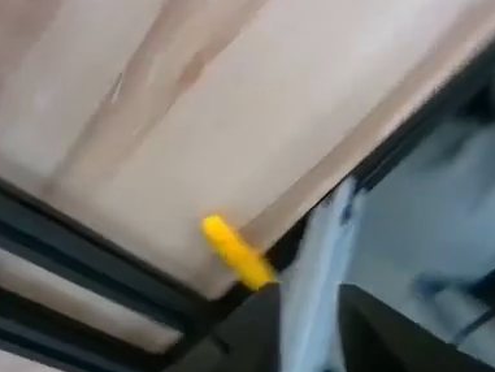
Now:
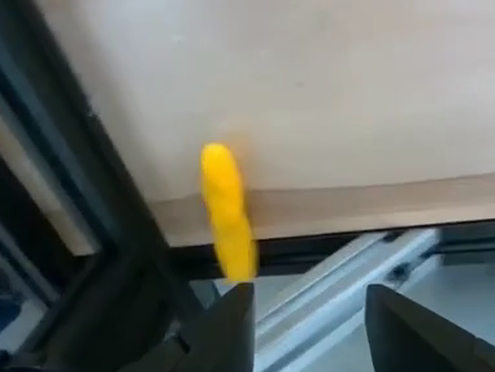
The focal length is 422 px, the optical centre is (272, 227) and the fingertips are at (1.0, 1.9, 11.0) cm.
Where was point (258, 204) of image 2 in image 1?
[248, 234]
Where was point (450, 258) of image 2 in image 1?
[370, 184]
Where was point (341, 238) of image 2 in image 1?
[302, 222]
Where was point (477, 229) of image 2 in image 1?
[369, 161]
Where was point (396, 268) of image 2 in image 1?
[343, 214]
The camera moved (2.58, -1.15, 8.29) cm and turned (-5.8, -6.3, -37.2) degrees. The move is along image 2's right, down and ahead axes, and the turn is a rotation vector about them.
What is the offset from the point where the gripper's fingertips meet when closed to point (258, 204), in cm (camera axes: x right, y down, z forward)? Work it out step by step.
Match in image 1: (248, 234)
Lens distortion: small
Corrected for the turn = (248, 234) rotated by (5.8, 6.3, 37.2) degrees = (305, 193)
Parallax in x = 305 − 258 = 47 px
Pixels from centre = 305 − 272 = 33 px
Depth = (focal length × move right − pixels from centre × move ahead) / parallax = (422 × 2.58 − 33 × 8.29) / 47 = (1088.76 − 273.57) / 47 = 815.19 / 47 = 17.3 cm
Right of the camera = (x − centre x) × depth / focal length = (258 − 272) × 17.3 / 422 = -0.6 cm
Down from the camera = (y − centre y) × depth / focal length = (204 − 227) × 17.3 / 422 = -0.9 cm
From the fingertips = (right, down, depth) − fingertips = (-0.6, -0.9, 17.3) − (1.0, 1.9, 11.0) = (-1.6, -2.8, 6.3) cm
Would the fingertips close on that exact spot? no
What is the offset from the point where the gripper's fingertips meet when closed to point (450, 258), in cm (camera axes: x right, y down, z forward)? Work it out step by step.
Match in image 1: (370, 184)
Lens distortion: small
Corrected for the turn = (370, 184) rotated by (5.8, 6.3, 37.2) degrees = (438, 227)
Parallax in y = 227 − 258 = -31 px
Pixels from centre = 227 − 227 = 0 px
Depth = (focal length × move down − pixels from centre × move ahead) / parallax = (422 × (-1.15) − 0 × 8.29) / (-31) = (-485.3 − 0) / (-31) = -485.3 / (-31) = 15.7 cm
Right of the camera = (x − centre x) × depth / focal length = (450 − 272) × 15.7 / 422 = 6.6 cm
Down from the camera = (y − centre y) × depth / focal length = (258 − 227) × 15.7 / 422 = 1.2 cm
From the fingertips = (right, down, depth) − fingertips = (6.6, 1.2, 15.7) − (1.0, 1.9, 11.0) = (5.6, -0.7, 4.7) cm
Would the fingertips close on that exact spot? no
